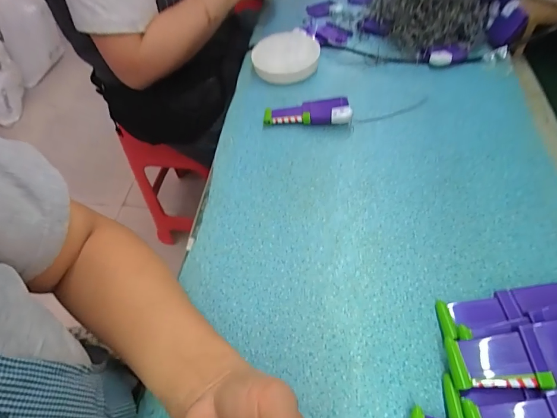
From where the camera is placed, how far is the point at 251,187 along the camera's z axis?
0.433 metres

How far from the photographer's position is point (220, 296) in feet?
1.153

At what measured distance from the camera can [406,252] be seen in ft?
1.189

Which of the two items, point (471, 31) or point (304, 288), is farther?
point (471, 31)

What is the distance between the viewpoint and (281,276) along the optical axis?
1.171ft

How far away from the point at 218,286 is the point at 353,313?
137mm

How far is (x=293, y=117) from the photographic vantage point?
0.489m

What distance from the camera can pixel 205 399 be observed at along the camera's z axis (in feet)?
0.733

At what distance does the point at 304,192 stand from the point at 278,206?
0.037 metres

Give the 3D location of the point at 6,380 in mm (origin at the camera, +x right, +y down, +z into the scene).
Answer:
(-136, 86, 174)

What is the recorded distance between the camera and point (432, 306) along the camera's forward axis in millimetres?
328

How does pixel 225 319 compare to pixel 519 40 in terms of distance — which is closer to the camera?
pixel 225 319

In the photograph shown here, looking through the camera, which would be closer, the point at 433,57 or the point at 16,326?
the point at 16,326

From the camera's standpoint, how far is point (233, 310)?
0.341 metres

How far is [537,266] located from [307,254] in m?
0.228

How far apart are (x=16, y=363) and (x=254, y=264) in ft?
0.720

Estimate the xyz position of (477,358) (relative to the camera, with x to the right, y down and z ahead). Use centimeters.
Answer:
(15.8, 11.9, 27.6)

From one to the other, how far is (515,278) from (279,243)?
23.6 centimetres

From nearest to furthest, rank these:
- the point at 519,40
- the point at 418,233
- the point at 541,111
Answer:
the point at 418,233 < the point at 541,111 < the point at 519,40

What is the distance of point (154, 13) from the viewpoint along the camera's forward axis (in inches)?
21.85

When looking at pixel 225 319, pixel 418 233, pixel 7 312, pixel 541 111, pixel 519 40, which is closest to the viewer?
pixel 7 312

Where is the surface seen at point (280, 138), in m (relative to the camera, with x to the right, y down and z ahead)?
(0.003, -0.097, 0.478)

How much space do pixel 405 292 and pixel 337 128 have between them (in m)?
0.243
